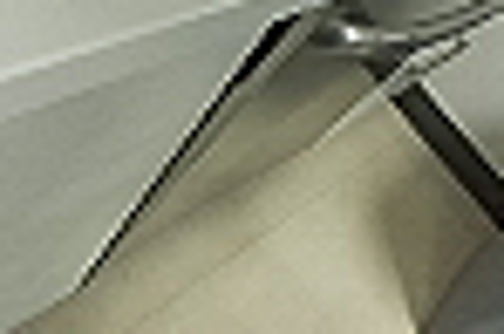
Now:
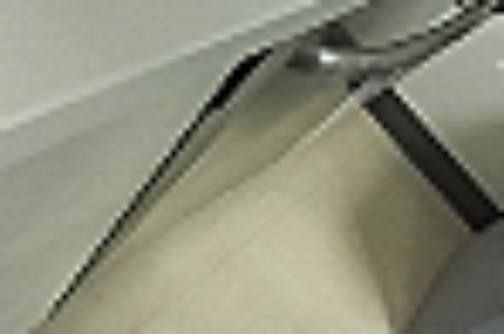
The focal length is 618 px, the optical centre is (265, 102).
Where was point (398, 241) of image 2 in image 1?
[422, 235]
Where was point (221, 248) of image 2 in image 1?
[246, 234]
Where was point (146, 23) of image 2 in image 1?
out of view
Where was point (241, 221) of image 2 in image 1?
[267, 208]
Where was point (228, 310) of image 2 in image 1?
[251, 293]
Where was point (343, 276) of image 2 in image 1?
[366, 266]
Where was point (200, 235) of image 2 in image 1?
[226, 220]
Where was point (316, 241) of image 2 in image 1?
[340, 232]
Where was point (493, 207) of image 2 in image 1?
out of view
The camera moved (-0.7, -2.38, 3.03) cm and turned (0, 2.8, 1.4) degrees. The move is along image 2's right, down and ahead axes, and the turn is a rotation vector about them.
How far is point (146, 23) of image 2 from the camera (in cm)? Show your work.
In image 1: out of view, so can't triangulate
Depth: about 31.4 cm
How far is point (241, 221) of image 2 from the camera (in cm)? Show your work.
In image 1: (267, 208)
Lens distortion: small
Without the rotation = (267, 208) rotated by (0, -2.8, -1.4) degrees = (239, 208)
Shift in y = 208 - 221 = -13 px
Pixels from centre = 208 - 102 = 106 px
Depth = (focal length * move down - pixels from centre * move ahead) / shift = (618 * (-2.38) - 106 * 3.03) / (-13) = (-1470.84 - 321.18) / (-13) = -1792.02 / (-13) = 137.8 cm
